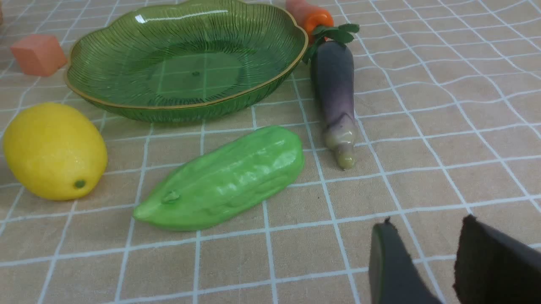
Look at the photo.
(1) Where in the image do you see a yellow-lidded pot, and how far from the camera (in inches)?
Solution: I can't see the yellow-lidded pot here.
